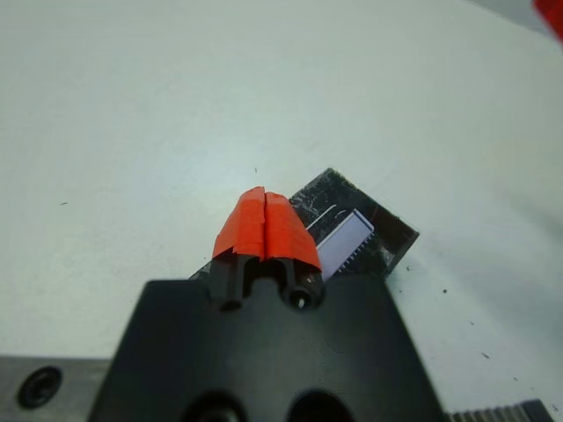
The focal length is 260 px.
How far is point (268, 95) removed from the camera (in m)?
0.19

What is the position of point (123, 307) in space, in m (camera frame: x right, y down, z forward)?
(-0.057, 0.034, 0.106)

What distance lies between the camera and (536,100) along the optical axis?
0.921ft

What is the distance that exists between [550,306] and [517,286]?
0.02 metres

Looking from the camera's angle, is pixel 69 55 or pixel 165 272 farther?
pixel 69 55

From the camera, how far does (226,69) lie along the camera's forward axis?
0.652 ft

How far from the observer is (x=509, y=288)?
14.4cm

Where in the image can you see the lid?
[350, 239]

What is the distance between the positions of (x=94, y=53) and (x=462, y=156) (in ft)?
0.90

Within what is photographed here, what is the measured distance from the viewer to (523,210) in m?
0.18

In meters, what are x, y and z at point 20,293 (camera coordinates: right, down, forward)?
(-0.095, 0.028, 0.101)

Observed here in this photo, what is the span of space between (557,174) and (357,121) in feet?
0.60

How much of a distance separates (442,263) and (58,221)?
0.632ft

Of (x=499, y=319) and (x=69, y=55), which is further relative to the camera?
(x=69, y=55)

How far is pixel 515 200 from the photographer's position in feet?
0.61

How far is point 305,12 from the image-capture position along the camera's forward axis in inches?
10.75

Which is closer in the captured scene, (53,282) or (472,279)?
(53,282)

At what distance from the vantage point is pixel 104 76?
0.559 feet
